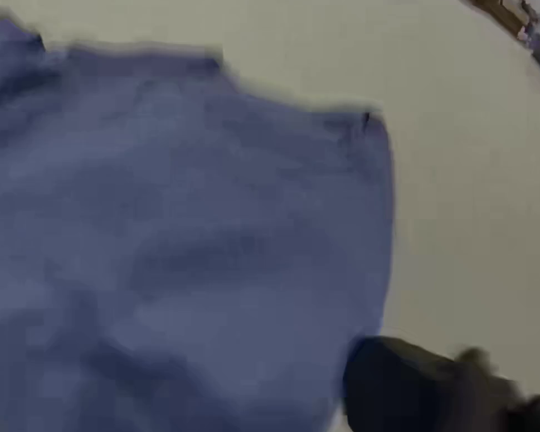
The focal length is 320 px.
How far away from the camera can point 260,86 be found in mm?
276

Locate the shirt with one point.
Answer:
[125, 207]

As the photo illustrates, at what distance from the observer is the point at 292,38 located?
33.7cm

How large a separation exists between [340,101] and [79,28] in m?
0.289

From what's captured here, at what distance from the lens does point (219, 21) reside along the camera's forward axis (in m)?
0.318

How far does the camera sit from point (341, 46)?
35.9cm

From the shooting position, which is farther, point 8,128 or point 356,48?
point 356,48

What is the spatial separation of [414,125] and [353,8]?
0.262 metres

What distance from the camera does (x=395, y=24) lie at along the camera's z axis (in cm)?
46.2

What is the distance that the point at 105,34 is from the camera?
26.0cm

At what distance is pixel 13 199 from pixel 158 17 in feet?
0.880

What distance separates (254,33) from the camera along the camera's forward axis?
322 millimetres

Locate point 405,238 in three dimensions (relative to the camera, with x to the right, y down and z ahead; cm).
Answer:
(11.0, 1.9, 24.6)

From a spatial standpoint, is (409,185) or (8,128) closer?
(8,128)

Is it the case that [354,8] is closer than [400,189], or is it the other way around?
[400,189]

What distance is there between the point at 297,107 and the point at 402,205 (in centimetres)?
12.3

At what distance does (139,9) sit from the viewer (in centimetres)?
29.7

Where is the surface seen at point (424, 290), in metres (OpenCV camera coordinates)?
(0.122, 0.057, 0.230)
